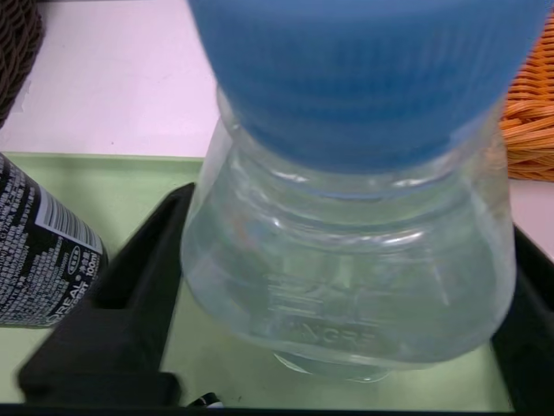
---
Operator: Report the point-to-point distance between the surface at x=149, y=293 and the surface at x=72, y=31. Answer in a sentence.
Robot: The vector from the surface at x=149, y=293 to the surface at x=72, y=31 has a length of 31.5 cm.
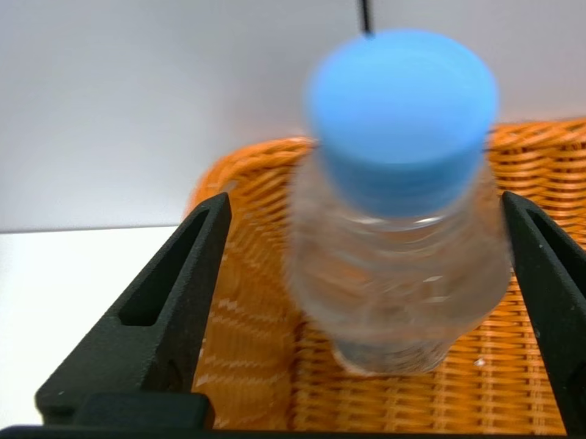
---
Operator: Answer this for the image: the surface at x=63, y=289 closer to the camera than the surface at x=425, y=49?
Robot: No.
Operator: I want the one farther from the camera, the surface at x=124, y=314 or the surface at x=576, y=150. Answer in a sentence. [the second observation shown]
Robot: Between the surface at x=124, y=314 and the surface at x=576, y=150, the object deeper in the scene is the surface at x=576, y=150.
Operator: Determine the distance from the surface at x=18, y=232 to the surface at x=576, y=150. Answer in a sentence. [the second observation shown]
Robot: In the real scene, the surface at x=18, y=232 and the surface at x=576, y=150 are separated by 39.1 cm, point to point.
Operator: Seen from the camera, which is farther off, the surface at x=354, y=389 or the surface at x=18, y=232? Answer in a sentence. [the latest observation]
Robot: Comparing how far the surface at x=354, y=389 and the surface at x=18, y=232 are from the camera, the farther is the surface at x=18, y=232.
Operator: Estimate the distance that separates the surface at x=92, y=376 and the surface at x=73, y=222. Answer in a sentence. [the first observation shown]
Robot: Measured in 3D, the distance from the surface at x=92, y=376 to the surface at x=73, y=222 is 12.1 cm.
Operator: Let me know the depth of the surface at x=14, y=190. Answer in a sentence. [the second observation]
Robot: The camera sees the surface at x=14, y=190 at a depth of 27.8 cm.
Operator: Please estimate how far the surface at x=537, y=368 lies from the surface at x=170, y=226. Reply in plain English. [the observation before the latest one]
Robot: Straight-line distance, the surface at x=537, y=368 to the surface at x=170, y=226: 8.7 cm.
